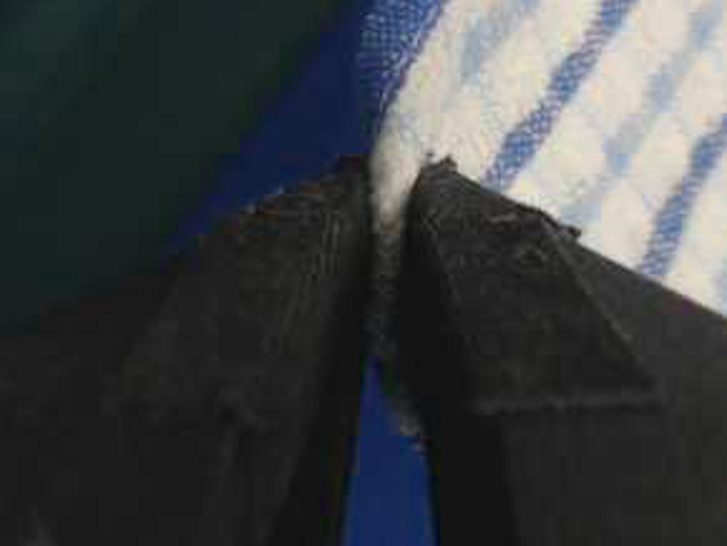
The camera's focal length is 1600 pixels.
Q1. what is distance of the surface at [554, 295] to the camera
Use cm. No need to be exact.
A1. 12 centimeters

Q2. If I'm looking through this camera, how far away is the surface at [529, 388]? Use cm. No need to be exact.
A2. 10 centimeters

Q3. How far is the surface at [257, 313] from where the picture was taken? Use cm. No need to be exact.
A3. 11 centimeters

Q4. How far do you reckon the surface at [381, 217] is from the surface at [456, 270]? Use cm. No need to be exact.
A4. 2 centimeters

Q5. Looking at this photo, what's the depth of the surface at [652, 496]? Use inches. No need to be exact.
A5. 3 inches

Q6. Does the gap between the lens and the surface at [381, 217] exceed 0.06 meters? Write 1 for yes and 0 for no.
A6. 1

